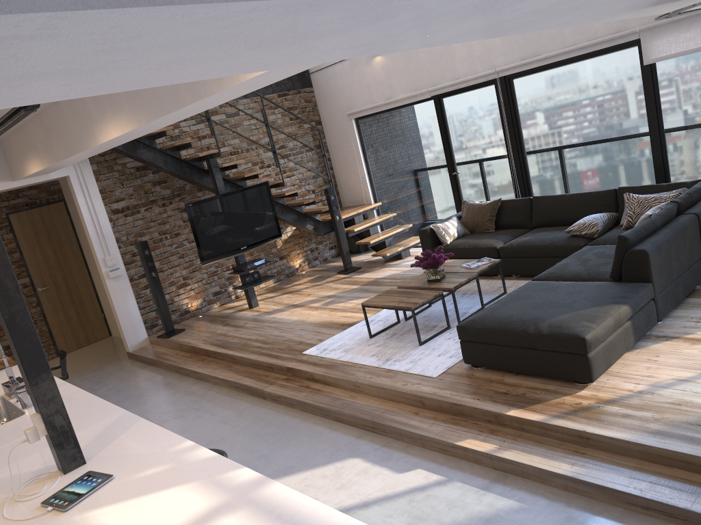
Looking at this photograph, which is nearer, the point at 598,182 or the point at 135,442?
the point at 135,442

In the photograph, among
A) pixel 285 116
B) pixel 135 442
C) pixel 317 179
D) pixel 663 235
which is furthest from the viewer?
pixel 285 116

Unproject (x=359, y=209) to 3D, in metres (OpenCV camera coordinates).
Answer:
(0.14, -0.92, 8.97)

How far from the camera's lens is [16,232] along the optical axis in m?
8.29

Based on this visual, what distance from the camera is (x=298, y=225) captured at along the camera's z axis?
8662mm

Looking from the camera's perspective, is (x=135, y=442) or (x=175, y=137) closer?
(x=135, y=442)

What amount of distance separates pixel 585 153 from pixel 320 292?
11.6 feet

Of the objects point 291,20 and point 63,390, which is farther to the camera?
point 63,390

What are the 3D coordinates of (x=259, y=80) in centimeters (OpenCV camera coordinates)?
(-48, -100, 318)

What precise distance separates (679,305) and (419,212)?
4.54 metres

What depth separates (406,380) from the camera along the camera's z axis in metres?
4.51

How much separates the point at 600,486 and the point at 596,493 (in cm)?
6

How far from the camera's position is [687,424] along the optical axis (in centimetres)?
314

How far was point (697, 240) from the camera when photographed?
4822 mm

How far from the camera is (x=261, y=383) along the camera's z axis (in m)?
5.45

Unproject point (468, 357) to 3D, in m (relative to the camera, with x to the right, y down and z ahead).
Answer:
(0.86, 0.62, 4.40)

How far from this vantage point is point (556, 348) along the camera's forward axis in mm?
3815

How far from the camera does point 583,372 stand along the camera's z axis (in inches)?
147

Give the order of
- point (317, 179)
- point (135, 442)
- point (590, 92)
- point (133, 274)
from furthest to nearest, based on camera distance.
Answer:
point (317, 179), point (133, 274), point (590, 92), point (135, 442)

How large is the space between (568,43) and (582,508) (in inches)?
198

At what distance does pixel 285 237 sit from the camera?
29.9 ft

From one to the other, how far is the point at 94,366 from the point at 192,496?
6.10m

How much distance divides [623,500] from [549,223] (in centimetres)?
408
